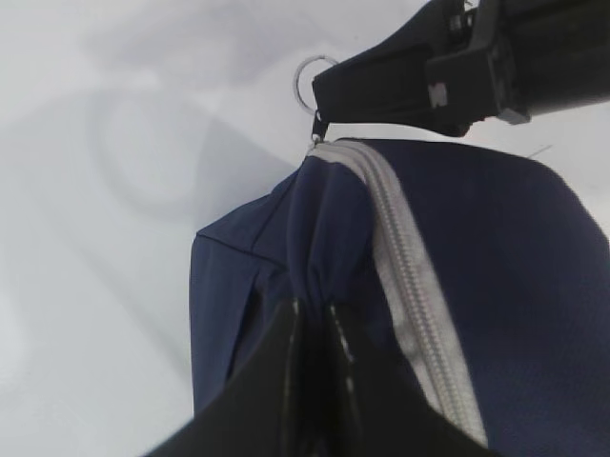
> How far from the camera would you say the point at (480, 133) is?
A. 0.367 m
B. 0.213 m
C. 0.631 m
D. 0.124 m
A
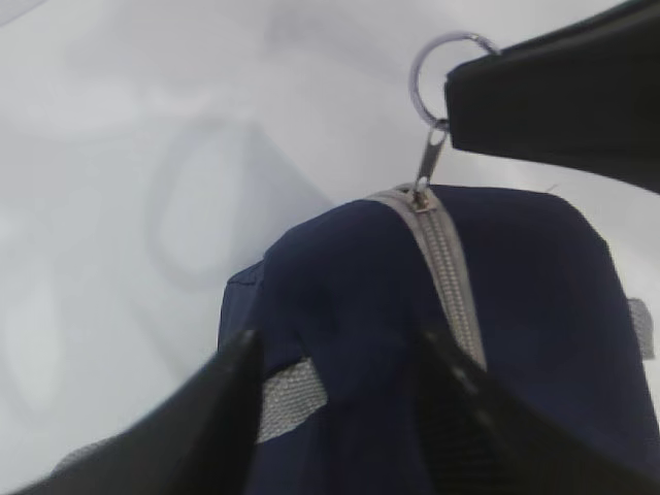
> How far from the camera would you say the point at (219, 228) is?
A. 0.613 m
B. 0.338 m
B
